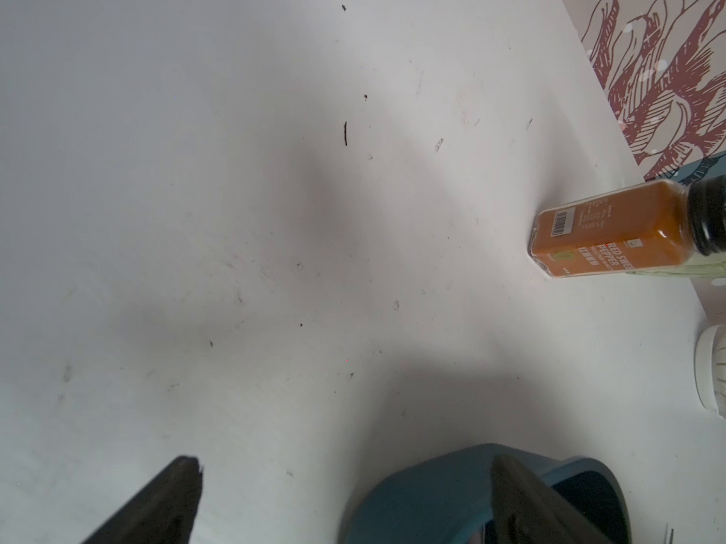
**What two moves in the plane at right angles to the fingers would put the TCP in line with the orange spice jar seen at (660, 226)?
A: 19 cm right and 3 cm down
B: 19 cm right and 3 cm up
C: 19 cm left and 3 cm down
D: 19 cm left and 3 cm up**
B

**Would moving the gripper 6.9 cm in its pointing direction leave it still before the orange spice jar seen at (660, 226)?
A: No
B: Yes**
B

